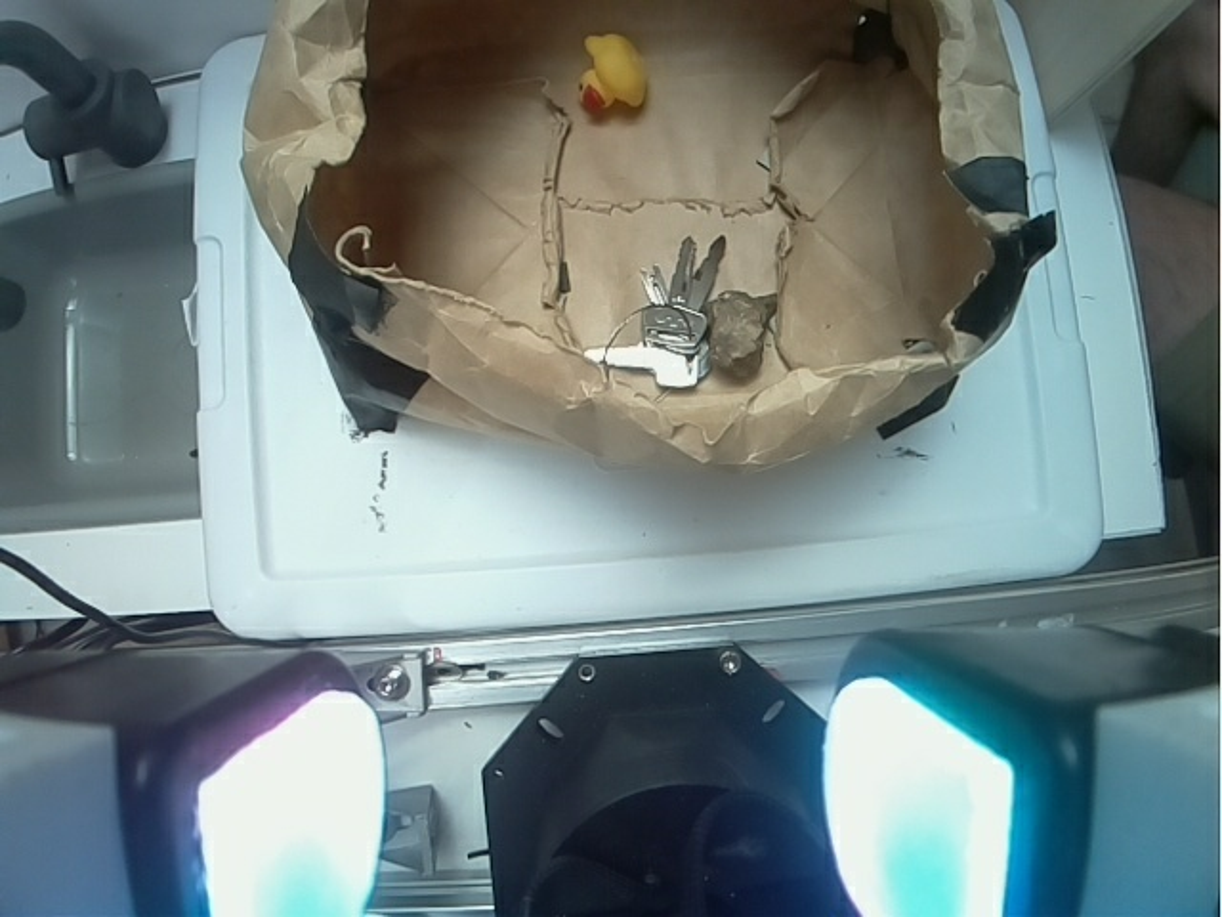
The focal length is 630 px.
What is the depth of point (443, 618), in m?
0.277
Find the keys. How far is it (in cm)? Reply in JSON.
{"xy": [674, 329], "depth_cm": 28.0}
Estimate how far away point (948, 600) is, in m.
0.275
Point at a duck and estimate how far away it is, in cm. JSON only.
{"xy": [615, 73], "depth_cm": 27.2}
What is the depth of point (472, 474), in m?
0.281
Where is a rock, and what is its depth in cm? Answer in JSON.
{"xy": [737, 329], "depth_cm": 26.1}
